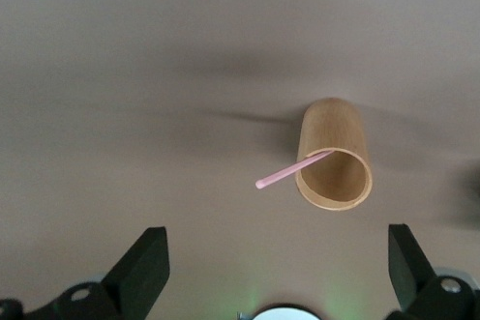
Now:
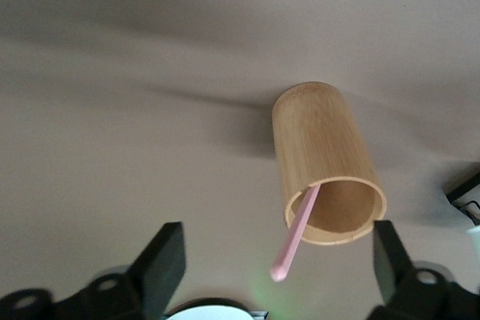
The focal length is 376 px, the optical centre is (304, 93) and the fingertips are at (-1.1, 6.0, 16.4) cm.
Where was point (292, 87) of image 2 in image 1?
[314, 103]
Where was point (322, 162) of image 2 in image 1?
[317, 142]
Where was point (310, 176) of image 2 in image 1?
[308, 151]
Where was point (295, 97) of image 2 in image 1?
[313, 108]
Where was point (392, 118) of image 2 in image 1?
[402, 122]
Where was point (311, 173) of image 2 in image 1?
[308, 149]
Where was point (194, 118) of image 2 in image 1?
[244, 133]
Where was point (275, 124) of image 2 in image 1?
[301, 130]
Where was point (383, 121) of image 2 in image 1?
[394, 125]
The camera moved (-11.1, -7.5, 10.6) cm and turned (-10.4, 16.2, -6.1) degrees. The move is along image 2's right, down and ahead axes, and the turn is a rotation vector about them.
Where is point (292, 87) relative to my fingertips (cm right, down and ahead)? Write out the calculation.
Match in image 1: (314, 103)
Lens distortion: small
Corrected for the turn = (314, 103) rotated by (10.4, -16.2, 6.1) degrees = (207, 28)
Disparity in x = 207 − 292 = -85 px
Pixels from centre = 207 − 304 = -97 px
Depth = (focal length × move right − pixels from centre × move ahead) ÷ disparity = (376 × (-11.1) − (-97) × 10.6) ÷ (-85) = (-4173.6 − (-1028.2)) ÷ (-85) = -3145.4 ÷ (-85) = 37.0 cm
Right of the camera = (x − centre x) × depth ÷ focal length = (292 − 304) × 37.0 ÷ 376 = -1.2 cm
Down from the camera = (y − centre y) × depth ÷ focal length = (87 − 93) × 37.0 ÷ 376 = -0.6 cm
From the fingertips = (right, down, depth) − fingertips = (-1.2, -0.6, 37.0) − (-1.1, 6.0, 16.4) = (-0.1, -6.6, 20.6) cm
Would closing now pinch that exact spot? no
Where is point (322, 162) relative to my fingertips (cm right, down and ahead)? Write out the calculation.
Match in image 1: (317, 142)
Lens distortion: small
Corrected for the turn = (317, 142) rotated by (10.4, -16.2, 6.1) degrees = (207, 69)
Disparity in x = 207 − 322 = -115 px
Pixels from centre = 207 − 304 = -97 px
Depth = (focal length × move right − pixels from centre × move ahead) ÷ disparity = (376 × (-11.1) − (-97) × 10.6) ÷ (-115) = (-4173.6 − (-1028.2)) ÷ (-115) = -3145.4 ÷ (-115) = 27.4 cm
Right of the camera = (x − centre x) × depth ÷ focal length = (322 − 304) × 27.4 ÷ 376 = 1.3 cm
Down from the camera = (y − centre y) × depth ÷ focal length = (162 − 93) × 27.4 ÷ 376 = 5.0 cm
From the fingertips = (right, down, depth) − fingertips = (1.3, 5.0, 27.4) − (-1.1, 6.0, 16.4) = (2.4, -1.0, 11.0) cm
Would closing now pinch that exact spot? no
